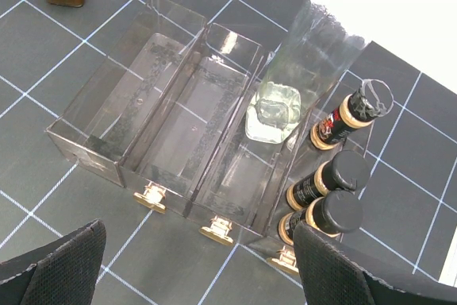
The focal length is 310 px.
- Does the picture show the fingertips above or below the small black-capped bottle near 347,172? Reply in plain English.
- The fingertips appear below the small black-capped bottle near 347,172 in the picture.
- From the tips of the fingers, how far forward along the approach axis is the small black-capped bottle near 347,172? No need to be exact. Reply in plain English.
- Moving straight along its axis, the tool tip reaches the level of the small black-capped bottle near 347,172 after 12 cm.
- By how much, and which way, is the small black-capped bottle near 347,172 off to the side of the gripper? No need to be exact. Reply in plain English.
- Measured sideways from the fingers, the position of the small black-capped bottle near 347,172 is 14 cm right.
